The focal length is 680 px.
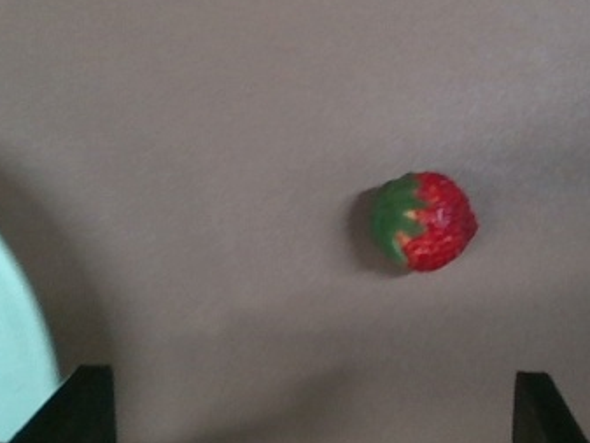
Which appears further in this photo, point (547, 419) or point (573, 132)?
point (573, 132)

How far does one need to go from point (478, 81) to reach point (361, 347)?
0.101m

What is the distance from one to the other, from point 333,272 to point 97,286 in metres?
0.075

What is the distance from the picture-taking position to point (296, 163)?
0.228 meters

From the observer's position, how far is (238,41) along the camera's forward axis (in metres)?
0.227

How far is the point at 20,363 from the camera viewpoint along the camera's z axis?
20.5cm

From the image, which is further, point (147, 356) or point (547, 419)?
point (147, 356)

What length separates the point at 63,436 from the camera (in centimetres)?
13.4

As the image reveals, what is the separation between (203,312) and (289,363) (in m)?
0.032

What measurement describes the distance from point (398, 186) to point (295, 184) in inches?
1.39

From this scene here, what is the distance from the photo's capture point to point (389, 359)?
23.0 centimetres

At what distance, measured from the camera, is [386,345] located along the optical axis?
23.0 cm

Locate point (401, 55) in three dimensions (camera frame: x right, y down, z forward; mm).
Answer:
(37, -58, 231)

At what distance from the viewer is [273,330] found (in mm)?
227

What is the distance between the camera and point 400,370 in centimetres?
23.0

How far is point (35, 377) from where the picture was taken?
201mm

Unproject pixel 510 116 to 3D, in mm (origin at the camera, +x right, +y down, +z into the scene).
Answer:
(77, -37, 234)

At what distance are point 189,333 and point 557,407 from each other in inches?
4.97

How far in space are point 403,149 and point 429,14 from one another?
0.049 metres

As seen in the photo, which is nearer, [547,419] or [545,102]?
[547,419]

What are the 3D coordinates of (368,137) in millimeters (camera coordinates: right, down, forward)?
(25, -29, 230)
